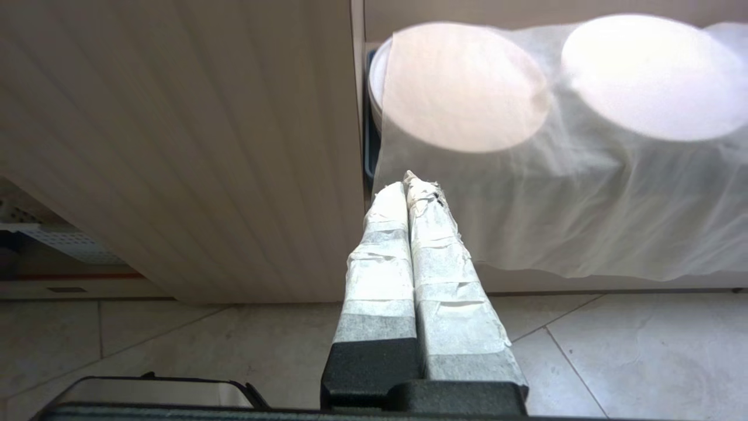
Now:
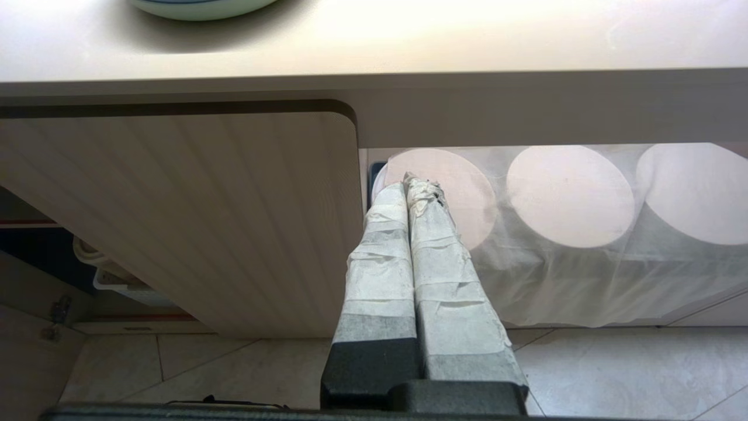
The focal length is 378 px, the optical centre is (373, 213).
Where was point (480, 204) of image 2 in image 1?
[525, 92]
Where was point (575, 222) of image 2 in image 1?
[669, 108]
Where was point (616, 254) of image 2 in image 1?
[735, 153]
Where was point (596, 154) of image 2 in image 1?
[687, 27]
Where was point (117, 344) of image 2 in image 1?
[48, 314]
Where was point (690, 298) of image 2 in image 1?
out of view
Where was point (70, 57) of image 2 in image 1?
out of view
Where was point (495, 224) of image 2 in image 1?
[550, 113]
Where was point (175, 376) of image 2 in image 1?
[118, 353]
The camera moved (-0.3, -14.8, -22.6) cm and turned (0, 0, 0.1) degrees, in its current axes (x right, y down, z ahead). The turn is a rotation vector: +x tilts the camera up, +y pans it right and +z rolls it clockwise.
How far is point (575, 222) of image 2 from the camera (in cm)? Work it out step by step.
Match in image 1: (669, 108)
Lens distortion: small
With the camera's turn undone = (669, 108) rotated by (0, 0, -0.1) degrees = (669, 107)
Disparity in y = 107 - 222 = -115 px
Pixels from centre = 107 - 213 = -106 px
Depth = (focal length × move down - pixels from centre × move ahead) / disparity = (378 × (-14.8) - (-106) × (-22.6)) / (-115) = (-5594.4 - 2395.6) / (-115) = -7990 / (-115) = 69.5 cm
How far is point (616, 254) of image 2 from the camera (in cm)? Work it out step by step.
Match in image 1: (735, 153)
Lens distortion: too large to triangulate
Depth ≈ 67.4 cm
